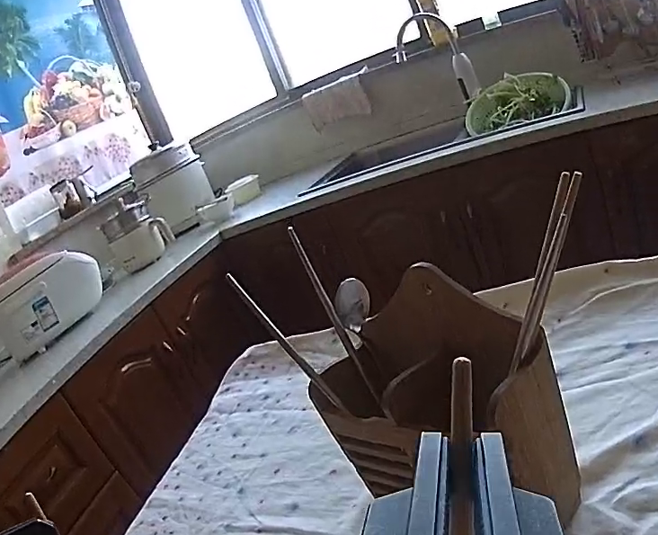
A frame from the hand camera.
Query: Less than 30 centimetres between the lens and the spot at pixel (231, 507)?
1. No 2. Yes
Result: 1.
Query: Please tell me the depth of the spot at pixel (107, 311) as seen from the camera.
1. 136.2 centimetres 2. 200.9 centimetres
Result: 1.
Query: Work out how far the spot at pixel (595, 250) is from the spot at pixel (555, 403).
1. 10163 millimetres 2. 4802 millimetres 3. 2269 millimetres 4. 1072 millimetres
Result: 4.
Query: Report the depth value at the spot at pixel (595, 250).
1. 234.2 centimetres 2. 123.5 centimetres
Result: 2.
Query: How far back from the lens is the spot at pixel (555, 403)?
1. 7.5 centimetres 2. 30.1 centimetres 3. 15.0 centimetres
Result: 2.
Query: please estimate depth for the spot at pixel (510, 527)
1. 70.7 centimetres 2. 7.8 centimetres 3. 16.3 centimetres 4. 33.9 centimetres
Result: 2.
